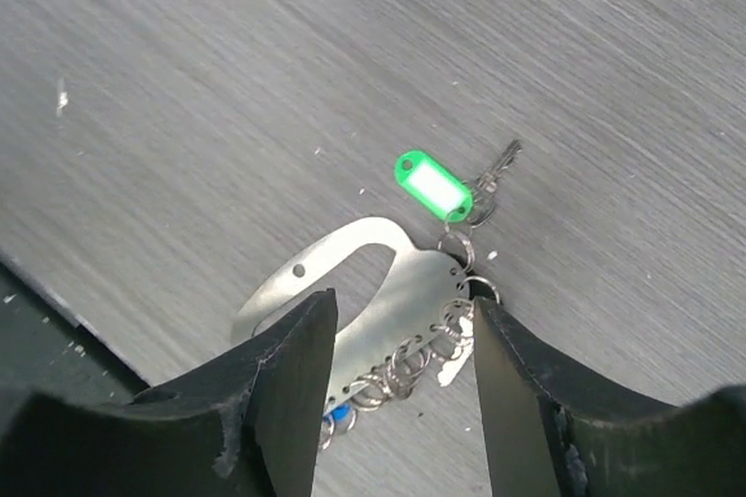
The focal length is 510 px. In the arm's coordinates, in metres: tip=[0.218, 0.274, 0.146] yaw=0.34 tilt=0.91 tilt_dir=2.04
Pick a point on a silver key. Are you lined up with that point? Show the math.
Silver key: at (485, 184)
Where the gripper would land, going straight down: (444, 286)
Error right in the image: about 0.022 m
Error up in the image: about 0.056 m
Image right, in the arm's axes = (cos(yaw), sin(yaw)) = (cos(0.34), sin(0.34)) = (0.943, 0.333)
Image up, in the arm's axes = (-sin(yaw), cos(yaw)) = (-0.333, 0.943)
Move = error right * image right + error up * image up = 0.022 * (0.943, 0.333) + 0.056 * (-0.333, 0.943) = (0.002, 0.060) m
Target = tip + move = (0.218, 0.274) + (0.002, 0.060) = (0.220, 0.334) m
Length of the move = sqrt(0.002^2 + 0.060^2) = 0.060 m
Lined up (within 0.02 m)? 0.060 >= 0.02, so no
